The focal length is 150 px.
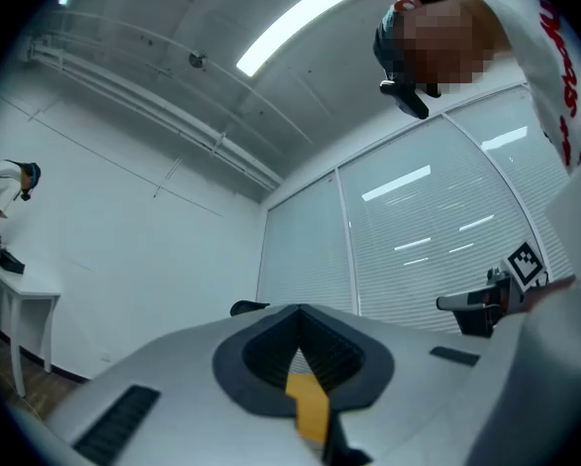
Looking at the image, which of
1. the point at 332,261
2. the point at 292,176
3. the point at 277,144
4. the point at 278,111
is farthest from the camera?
the point at 277,144

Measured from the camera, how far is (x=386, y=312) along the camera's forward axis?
26.79 inches

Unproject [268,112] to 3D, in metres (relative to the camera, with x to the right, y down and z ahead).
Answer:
(-0.363, -1.900, 1.982)

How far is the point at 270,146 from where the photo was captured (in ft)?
7.193

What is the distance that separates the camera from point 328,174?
1459 millimetres

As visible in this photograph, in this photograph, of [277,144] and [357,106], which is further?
[277,144]

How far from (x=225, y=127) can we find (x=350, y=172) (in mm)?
2155

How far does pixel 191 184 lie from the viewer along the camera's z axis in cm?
165.8

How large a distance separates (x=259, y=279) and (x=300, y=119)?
93.29 inches

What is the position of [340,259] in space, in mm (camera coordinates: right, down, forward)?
(360, 189, 1025)

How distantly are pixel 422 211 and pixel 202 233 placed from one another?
202.5 centimetres

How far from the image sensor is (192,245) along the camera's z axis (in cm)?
148.2

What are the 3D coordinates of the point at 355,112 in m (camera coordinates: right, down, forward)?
(0.820, -1.550, 1.507)

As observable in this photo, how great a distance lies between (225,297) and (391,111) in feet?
8.869

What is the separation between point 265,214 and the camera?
6.759ft

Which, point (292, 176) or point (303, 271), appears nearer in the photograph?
point (303, 271)

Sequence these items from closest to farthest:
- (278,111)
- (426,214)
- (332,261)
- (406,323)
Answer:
(406,323), (426,214), (332,261), (278,111)

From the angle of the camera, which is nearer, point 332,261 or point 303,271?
point 332,261

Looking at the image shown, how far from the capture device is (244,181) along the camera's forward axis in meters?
2.337

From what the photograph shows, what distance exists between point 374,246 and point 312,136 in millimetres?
1962

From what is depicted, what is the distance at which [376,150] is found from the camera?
3.675 feet

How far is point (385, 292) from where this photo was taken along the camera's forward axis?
28.67 inches

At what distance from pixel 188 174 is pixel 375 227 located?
7.078 ft
